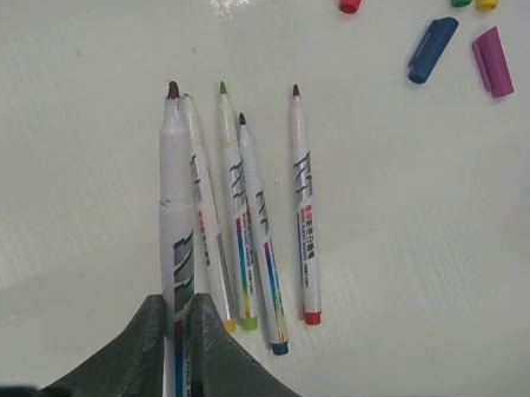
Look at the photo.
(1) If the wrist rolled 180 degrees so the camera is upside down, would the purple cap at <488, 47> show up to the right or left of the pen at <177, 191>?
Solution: Left.
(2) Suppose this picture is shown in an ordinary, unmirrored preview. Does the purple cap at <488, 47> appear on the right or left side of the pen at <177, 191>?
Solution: Right.
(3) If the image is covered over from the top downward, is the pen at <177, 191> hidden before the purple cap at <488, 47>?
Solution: No.
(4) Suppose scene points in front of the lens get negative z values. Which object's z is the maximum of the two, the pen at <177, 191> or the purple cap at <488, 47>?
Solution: The pen.
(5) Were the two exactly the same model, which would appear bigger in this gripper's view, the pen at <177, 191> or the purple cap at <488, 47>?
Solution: The pen.
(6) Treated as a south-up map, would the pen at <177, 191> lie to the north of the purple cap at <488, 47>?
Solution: Yes.
